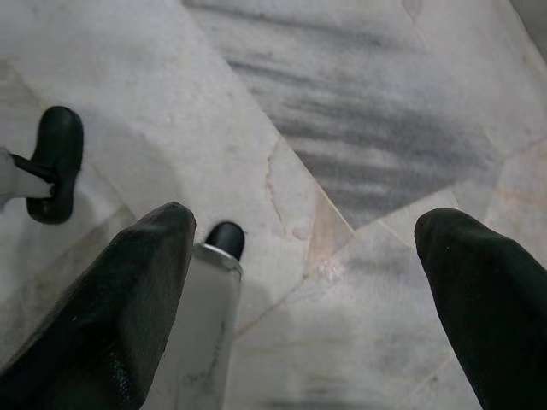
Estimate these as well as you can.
Input: Please tell me the depth of point <53, 203> as seen from the camera. Answer in a sentence.
Output: The picture puts point <53, 203> at a depth of 54.0 cm.
Input: When you look at this picture and think about how far things are from the camera, which would you say is nearer, point <298, 217> or point <486, 277>? Answer in a sentence.
Output: Of point <486, 277> and point <298, 217>, the one nearer the lens is point <486, 277>.
Input: Depth reading at point <31, 81>? Answer in a sentence.
Output: The picture puts point <31, 81> at a depth of 56.1 cm.
